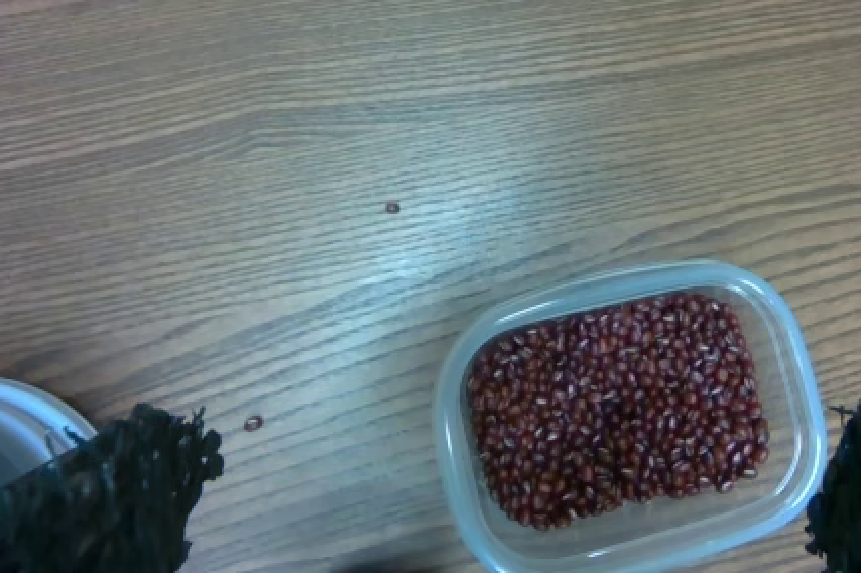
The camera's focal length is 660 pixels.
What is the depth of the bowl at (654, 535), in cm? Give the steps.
Actual span ≈ 16.0 cm
Edges: (439, 461), (816, 382)
Span in pixels = √((816 − 439)² + (461 − 382)²) = 385 px
Distance from the camera = focal length × actual span ÷ span in pixels = 660 × 16.0 ÷ 385 = 27.4 cm
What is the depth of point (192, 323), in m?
0.324
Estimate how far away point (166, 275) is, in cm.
32.6
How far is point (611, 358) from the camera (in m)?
0.313
